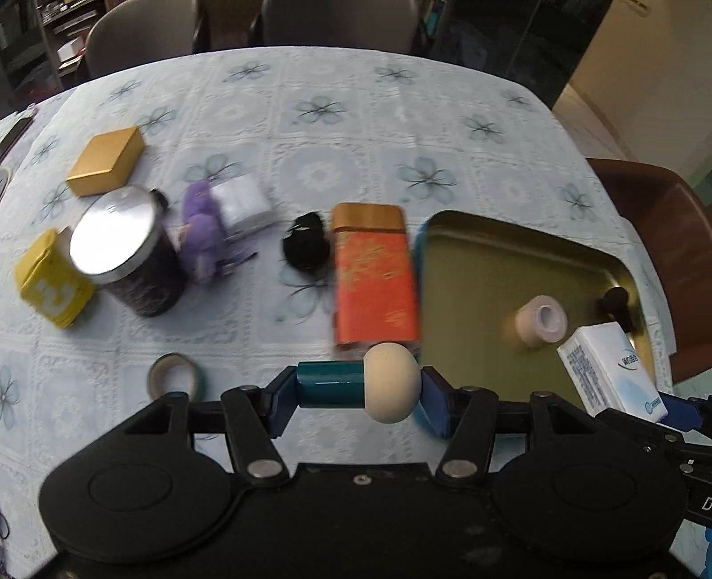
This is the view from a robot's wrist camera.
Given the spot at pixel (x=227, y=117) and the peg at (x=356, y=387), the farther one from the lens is the spot at pixel (x=227, y=117).
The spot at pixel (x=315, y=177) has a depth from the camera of 358 mm.
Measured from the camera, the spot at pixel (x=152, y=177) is 331 mm away.
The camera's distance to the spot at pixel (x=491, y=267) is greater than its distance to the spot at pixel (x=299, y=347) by 61 mm.
